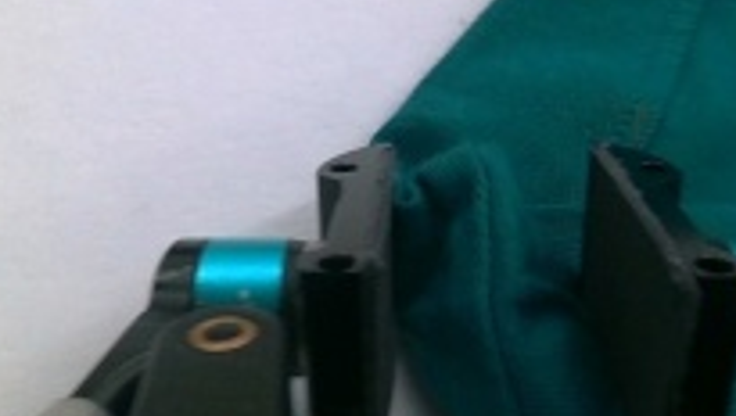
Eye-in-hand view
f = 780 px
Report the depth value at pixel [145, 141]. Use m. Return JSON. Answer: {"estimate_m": 0.122}
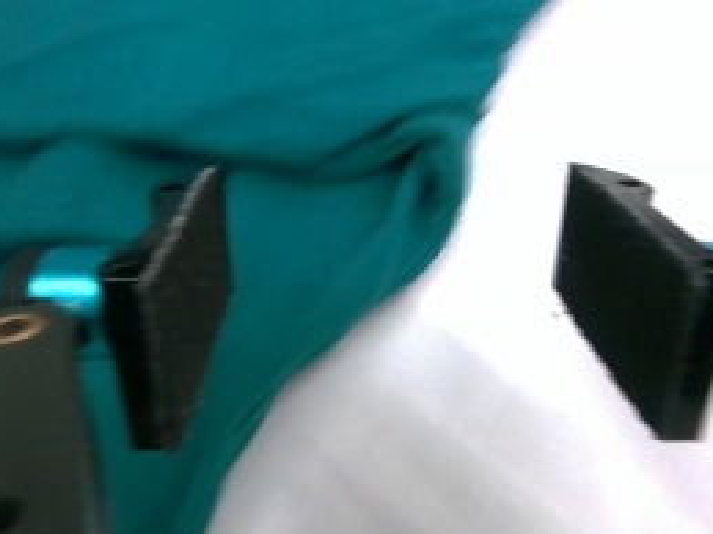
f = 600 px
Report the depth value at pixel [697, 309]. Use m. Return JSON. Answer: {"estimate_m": 0.078}
